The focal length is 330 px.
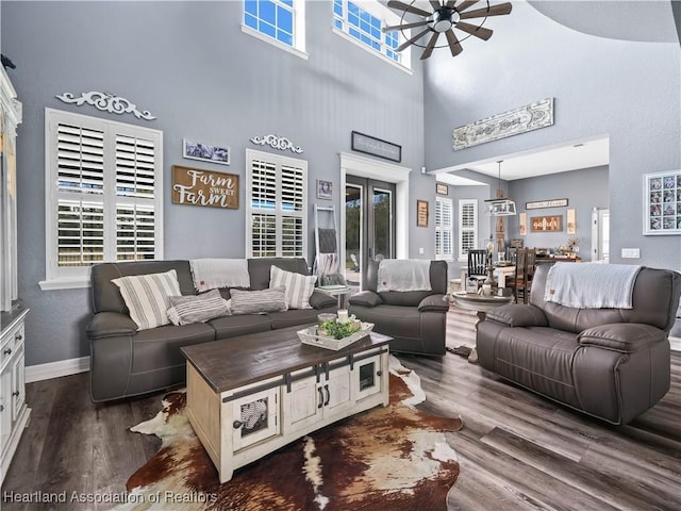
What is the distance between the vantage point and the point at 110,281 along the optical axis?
2.88 metres

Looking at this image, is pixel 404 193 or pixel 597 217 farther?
pixel 597 217

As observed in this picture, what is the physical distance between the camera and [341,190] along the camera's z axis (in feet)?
16.4

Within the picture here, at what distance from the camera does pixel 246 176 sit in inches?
159

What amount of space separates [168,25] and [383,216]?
394 centimetres

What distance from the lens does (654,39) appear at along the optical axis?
369 cm

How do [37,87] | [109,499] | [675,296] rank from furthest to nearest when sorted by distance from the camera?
[37,87] > [675,296] > [109,499]

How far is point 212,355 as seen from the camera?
201 centimetres

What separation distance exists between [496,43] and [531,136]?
64.3 inches

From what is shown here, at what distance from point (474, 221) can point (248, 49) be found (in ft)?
22.1

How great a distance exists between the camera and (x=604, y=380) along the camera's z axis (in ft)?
6.57

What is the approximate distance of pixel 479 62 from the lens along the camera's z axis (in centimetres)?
530

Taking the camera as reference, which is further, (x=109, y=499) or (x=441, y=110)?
(x=441, y=110)

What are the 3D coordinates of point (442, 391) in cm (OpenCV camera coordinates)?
(80, 107, 259)

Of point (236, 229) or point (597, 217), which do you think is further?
point (597, 217)

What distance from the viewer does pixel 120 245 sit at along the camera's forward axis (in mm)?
3262

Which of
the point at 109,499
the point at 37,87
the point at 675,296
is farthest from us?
the point at 37,87

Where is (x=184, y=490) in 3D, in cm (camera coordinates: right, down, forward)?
(-73, 110, 154)

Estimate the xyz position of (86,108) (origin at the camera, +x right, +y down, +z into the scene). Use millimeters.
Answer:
(-2372, -1377, 3088)

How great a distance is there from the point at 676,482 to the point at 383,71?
578cm

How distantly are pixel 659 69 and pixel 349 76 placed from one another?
12.4 ft

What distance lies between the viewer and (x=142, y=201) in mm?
3357

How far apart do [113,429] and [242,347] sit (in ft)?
3.02
